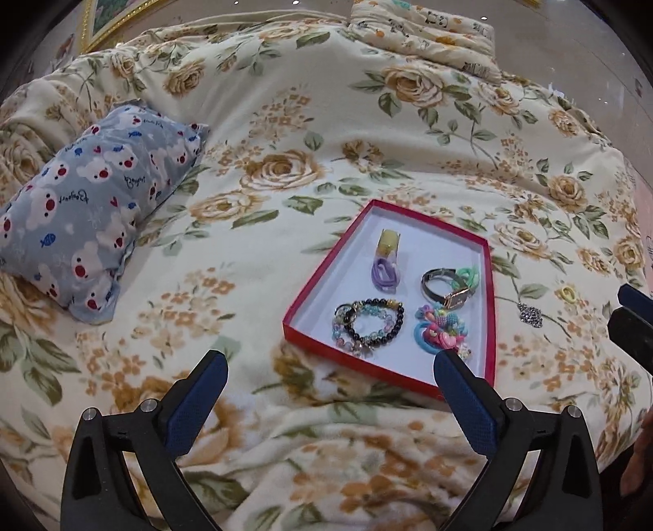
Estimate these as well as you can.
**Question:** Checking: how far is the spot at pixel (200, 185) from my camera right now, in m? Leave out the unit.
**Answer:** 0.514

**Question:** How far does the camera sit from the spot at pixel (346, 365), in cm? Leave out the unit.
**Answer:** 22.7

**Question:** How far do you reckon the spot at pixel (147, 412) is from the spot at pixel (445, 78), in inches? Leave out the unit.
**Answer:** 30.6

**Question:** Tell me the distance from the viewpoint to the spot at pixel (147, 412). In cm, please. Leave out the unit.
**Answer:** 5.8

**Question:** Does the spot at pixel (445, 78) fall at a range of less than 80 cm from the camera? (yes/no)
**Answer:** yes

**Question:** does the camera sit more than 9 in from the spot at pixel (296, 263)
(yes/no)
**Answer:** yes

